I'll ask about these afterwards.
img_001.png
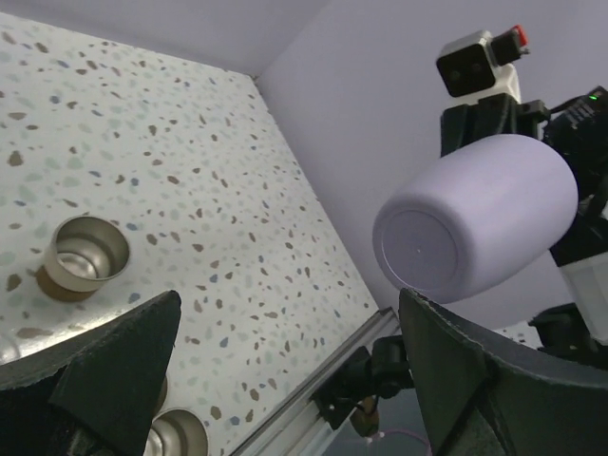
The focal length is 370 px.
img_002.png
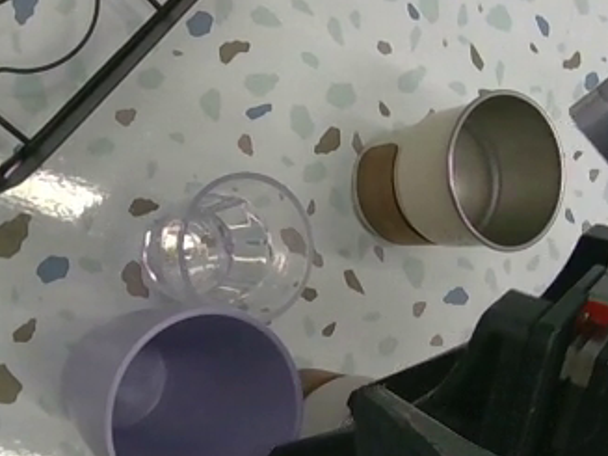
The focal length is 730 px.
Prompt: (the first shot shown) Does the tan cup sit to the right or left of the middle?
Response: left

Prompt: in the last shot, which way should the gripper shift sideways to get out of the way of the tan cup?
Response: left

